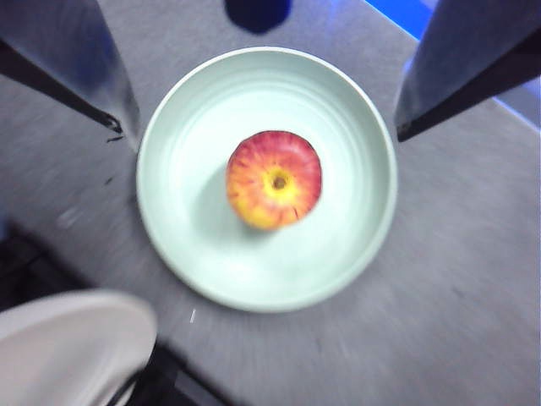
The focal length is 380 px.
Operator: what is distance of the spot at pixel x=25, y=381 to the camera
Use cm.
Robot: approx. 19.6 centimetres
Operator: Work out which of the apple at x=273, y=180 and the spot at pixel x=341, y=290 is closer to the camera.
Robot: the apple at x=273, y=180
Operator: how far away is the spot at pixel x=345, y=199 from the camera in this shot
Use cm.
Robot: approx. 31.2 centimetres
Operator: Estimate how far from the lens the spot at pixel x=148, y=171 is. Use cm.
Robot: approx. 30.1 centimetres
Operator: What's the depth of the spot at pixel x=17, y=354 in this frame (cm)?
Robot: approx. 17.6 centimetres
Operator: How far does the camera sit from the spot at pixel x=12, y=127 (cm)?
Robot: approx. 32.1 centimetres
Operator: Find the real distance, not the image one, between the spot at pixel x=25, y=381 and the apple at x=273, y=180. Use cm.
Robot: approx. 17.6 centimetres
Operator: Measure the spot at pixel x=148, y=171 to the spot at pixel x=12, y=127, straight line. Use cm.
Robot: approx. 12.8 centimetres
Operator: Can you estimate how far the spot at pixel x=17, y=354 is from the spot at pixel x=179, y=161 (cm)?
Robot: approx. 17.9 centimetres
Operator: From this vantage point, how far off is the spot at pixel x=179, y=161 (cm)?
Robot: approx. 31.3 centimetres
